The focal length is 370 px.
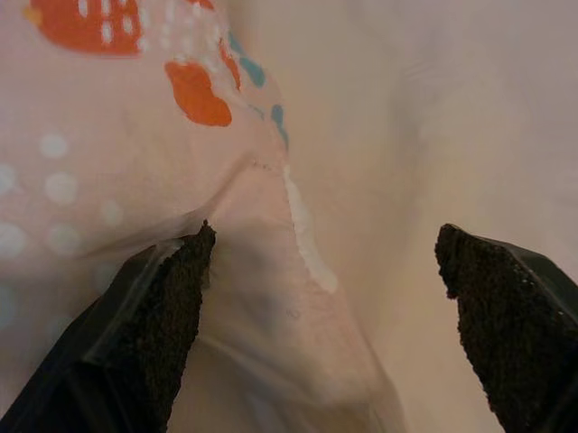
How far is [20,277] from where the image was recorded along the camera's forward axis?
7.5 centimetres

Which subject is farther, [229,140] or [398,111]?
[398,111]

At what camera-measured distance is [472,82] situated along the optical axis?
0.26 meters

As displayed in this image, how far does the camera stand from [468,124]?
0.24 m

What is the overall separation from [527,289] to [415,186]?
15.3 centimetres

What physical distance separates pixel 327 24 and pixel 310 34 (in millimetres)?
19

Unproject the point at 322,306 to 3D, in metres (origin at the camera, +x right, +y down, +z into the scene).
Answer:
(0.011, 0.029, 0.115)

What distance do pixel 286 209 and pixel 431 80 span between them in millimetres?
196

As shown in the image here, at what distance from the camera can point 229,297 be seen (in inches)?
4.41

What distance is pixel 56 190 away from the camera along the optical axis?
0.08 metres

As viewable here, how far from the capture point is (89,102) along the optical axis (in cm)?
8.1

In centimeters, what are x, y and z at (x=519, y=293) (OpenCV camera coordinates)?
(4.6, 1.6, 7.2)

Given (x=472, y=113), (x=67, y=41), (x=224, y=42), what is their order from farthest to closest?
(x=472, y=113) → (x=224, y=42) → (x=67, y=41)

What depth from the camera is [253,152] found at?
11.5 cm

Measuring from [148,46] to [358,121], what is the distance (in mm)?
163

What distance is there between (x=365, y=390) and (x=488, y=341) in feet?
0.16

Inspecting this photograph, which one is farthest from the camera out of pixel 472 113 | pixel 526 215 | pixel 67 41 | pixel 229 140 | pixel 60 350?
pixel 472 113

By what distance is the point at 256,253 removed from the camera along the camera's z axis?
11.2cm

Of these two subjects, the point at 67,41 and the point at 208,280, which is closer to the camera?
the point at 67,41

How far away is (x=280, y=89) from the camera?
25.1cm

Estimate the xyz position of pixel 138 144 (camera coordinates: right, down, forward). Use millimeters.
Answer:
(-35, -16, 88)

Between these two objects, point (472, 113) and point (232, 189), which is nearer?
point (232, 189)

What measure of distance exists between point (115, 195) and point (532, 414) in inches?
3.75
